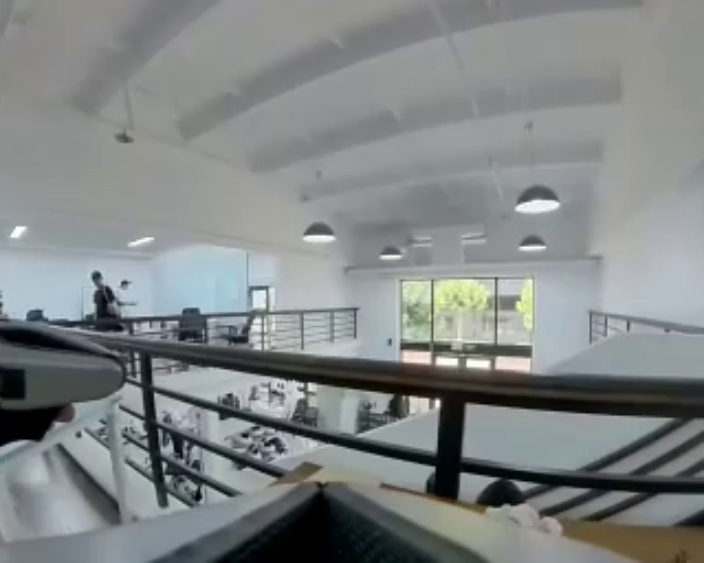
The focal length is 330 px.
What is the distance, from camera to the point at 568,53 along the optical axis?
113.64 inches

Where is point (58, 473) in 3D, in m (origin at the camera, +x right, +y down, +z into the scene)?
(-2.072, 1.327, 1.619)

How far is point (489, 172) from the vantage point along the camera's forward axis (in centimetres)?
499.4

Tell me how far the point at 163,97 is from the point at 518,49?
4027 mm

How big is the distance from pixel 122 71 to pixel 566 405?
4.166 meters

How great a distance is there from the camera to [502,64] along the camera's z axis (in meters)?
3.211

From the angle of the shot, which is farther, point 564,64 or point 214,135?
point 214,135

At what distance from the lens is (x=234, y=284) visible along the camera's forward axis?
5.630 m

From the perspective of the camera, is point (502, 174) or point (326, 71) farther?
point (502, 174)

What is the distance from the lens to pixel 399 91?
3833 millimetres

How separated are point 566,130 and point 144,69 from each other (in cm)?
529.3

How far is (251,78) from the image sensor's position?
346.2 centimetres

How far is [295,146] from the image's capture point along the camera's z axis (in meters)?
5.032

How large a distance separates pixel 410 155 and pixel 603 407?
5.093 meters

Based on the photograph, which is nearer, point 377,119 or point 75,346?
point 75,346

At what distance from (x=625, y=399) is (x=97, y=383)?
2.680ft

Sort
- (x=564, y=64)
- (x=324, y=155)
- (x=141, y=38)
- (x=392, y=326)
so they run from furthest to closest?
(x=392, y=326) > (x=324, y=155) > (x=564, y=64) > (x=141, y=38)

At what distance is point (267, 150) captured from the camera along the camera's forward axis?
5.161 m

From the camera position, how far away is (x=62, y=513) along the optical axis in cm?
125.9

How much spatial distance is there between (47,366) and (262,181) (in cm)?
598.6

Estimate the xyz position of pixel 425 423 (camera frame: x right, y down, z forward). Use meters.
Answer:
(0.543, 1.017, 2.260)

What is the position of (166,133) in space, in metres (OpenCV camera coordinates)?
(-2.632, -2.194, 4.235)

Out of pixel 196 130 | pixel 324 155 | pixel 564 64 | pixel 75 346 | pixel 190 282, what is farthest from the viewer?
pixel 190 282
